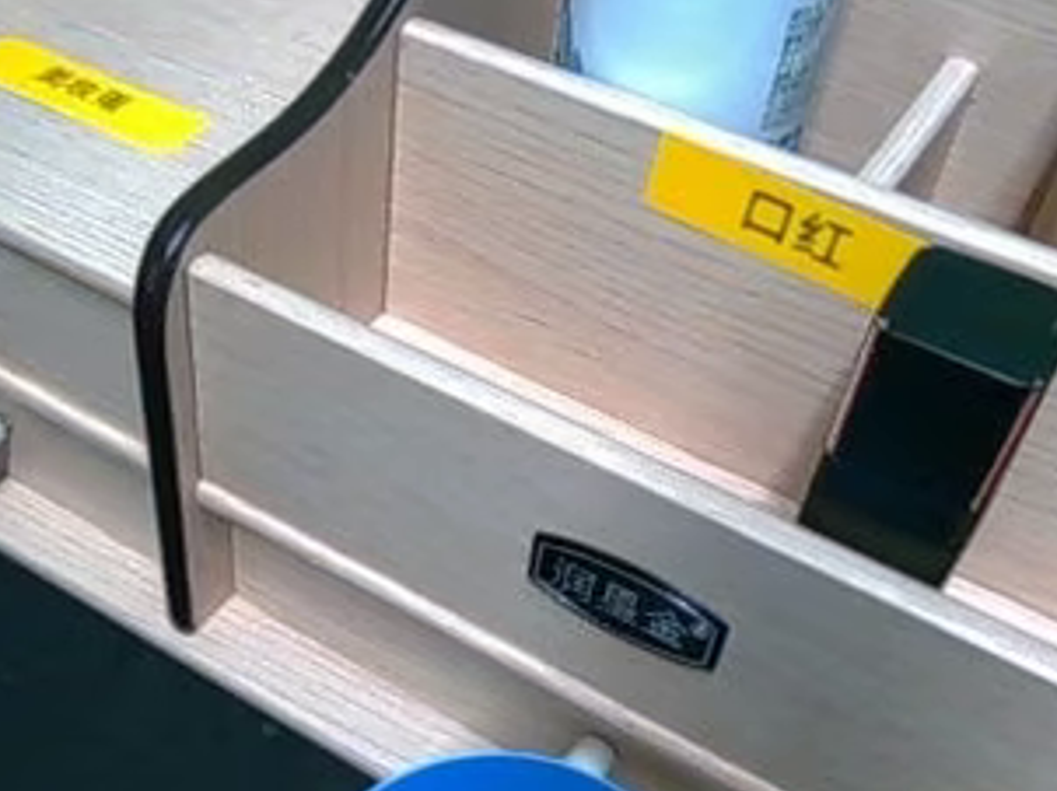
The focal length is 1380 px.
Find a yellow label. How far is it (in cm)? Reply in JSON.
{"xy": [799, 225], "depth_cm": 20.6}
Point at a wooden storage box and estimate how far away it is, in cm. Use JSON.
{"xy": [442, 474], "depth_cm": 20.0}
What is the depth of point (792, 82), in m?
0.216
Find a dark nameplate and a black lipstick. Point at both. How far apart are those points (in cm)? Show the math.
Dark nameplate: at (624, 603), depth ≈ 19.3 cm
Black lipstick: at (932, 418), depth ≈ 15.8 cm
Gap in the image plane ≈ 3.8 cm
Depth gap = 19.3 − 15.8 = 3.5 cm
Total distance = √(gap in the image plane² + depth gap²) = √(3.8² + 3.5²) = 5.2 cm
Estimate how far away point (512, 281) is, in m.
0.245
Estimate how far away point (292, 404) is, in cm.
21.0
